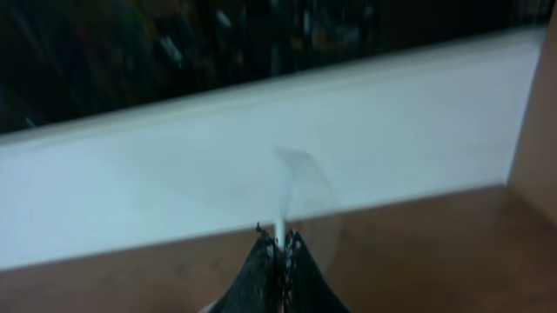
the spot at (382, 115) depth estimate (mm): 639
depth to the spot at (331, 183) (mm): 724
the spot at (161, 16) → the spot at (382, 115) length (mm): 541
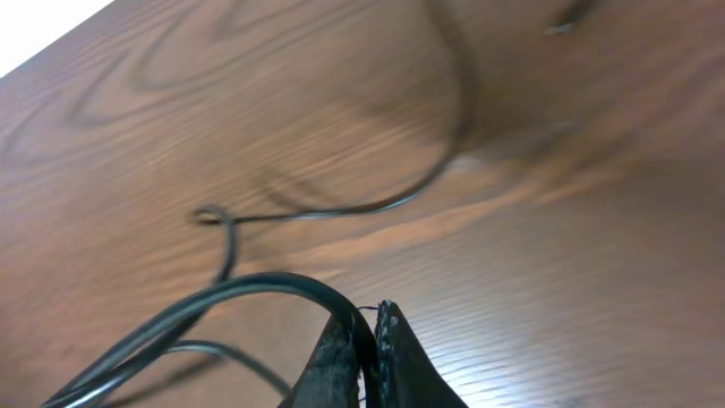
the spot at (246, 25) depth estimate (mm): 328
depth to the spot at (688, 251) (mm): 211
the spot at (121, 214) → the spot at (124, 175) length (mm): 39
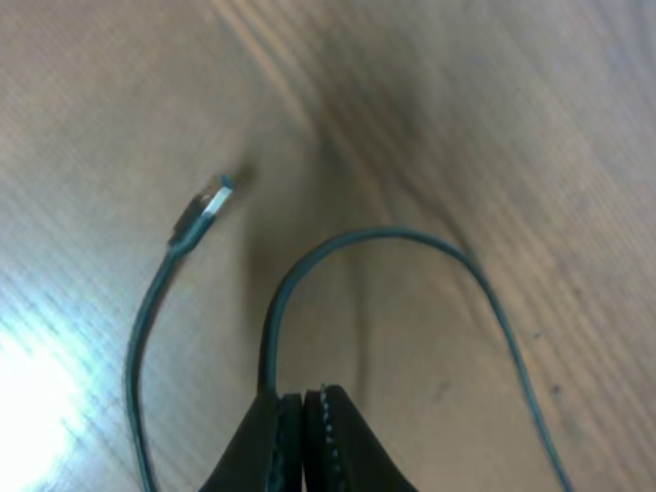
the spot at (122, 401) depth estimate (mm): 197
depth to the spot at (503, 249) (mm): 271
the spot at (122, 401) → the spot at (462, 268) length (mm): 192
